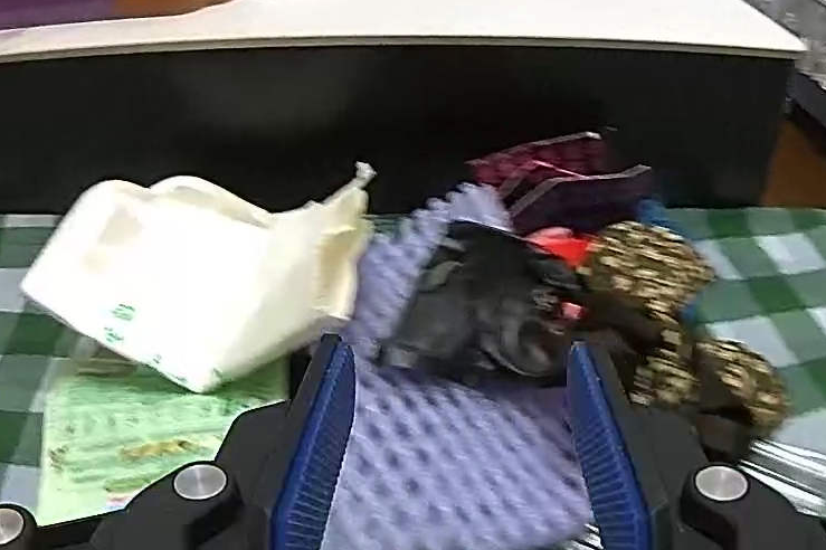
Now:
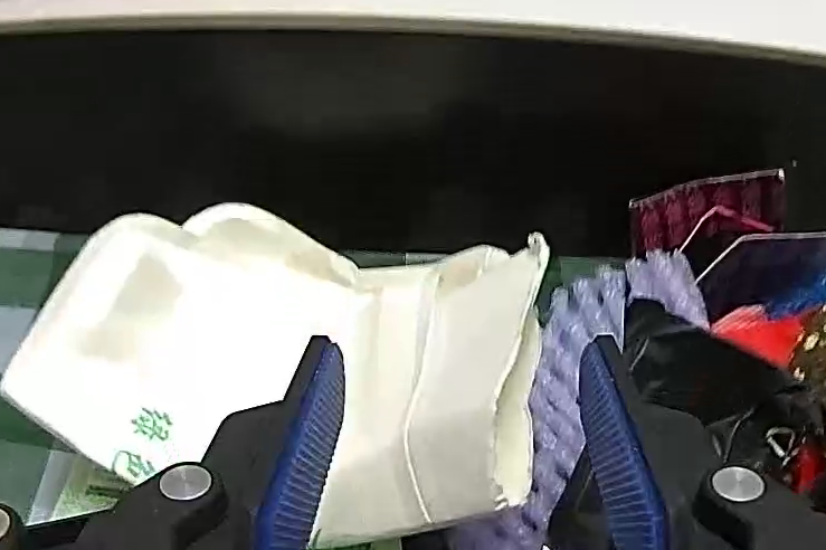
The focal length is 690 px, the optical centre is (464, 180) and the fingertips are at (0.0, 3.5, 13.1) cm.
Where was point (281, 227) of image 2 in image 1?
[215, 190]
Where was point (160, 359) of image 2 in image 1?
[130, 271]
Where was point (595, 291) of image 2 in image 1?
[430, 217]
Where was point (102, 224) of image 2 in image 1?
[87, 187]
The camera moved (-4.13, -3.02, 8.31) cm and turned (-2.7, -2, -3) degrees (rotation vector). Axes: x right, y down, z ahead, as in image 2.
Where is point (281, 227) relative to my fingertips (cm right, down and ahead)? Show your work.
In image 1: (215, 190)
Lens distortion: small
Corrected for the turn = (215, 190) rotated by (2.7, 2, 3) degrees = (242, 145)
Parallax in y = 145 − 227 = -82 px
Pixels from centre = 145 − 180 = -35 px
Depth = (focal length × move down − pixels from centre × move ahead) ÷ parallax = (690 × (-3.02) − (-35) × 8.31) ÷ (-82) = (-2083.8 − (-290.85)) ÷ (-82) = -1792.95 ÷ (-82) = 21.9 cm
Right of the camera = (x − centre x) × depth ÷ focal length = (281 − 464) × 21.9 ÷ 690 = -5.8 cm
Down from the camera = (y − centre y) × depth ÷ focal length = (227 − 180) × 21.9 ÷ 690 = 1.5 cm
From the fingertips = (right, down, depth) − fingertips = (-5.8, 1.5, 21.9) − (0.0, 3.5, 13.1) = (-5.8, -2.0, 8.8) cm
Between the fingers? no
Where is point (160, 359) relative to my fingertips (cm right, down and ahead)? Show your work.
In image 1: (130, 271)
Lens distortion: significant, but it mostly cancels in the depth
Corrected for the turn = (130, 271) rotated by (2.7, 2, 3) degrees = (157, 220)
Parallax in y = 220 − 359 = -139 px
Pixels from centre = 220 − 180 = 40 px
Depth = (focal length × move down − pixels from centre × move ahead) ÷ parallax = (690 × (-3.02) − 40 × 8.31) ÷ (-139) = (-2083.8 − 332.4) ÷ (-139) = -2416.2 ÷ (-139) = 17.4 cm
Right of the camera ≈ -8.4 cm
Down from the camera ≈ 5.0 cm
From the fingertips = (right, down, depth) − fingertips = (-8.4, 5.0, 17.4) − (0.0, 3.5, 13.1) = (-8.4, 1.5, 4.3) cm
Between the fingers? no
